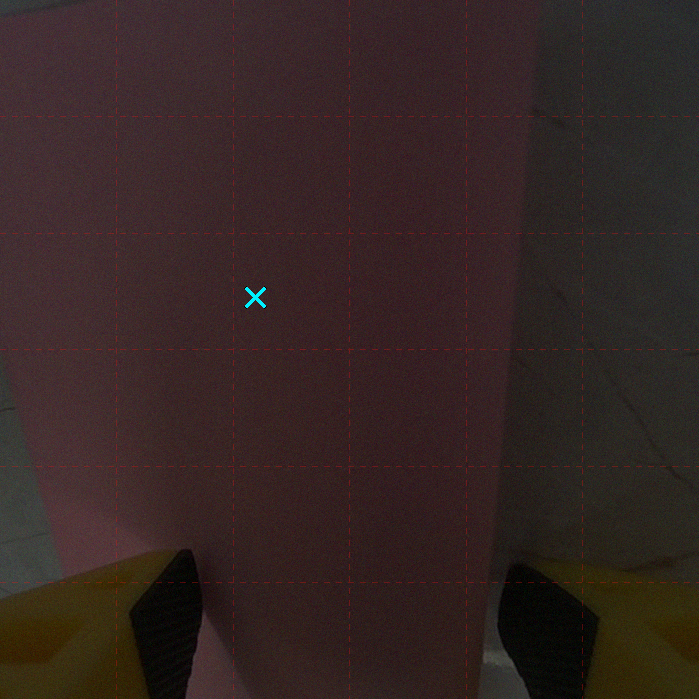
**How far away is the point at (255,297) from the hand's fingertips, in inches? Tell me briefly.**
From the fingertips, the distance to the point at (255,297) comes to 1.9 inches.

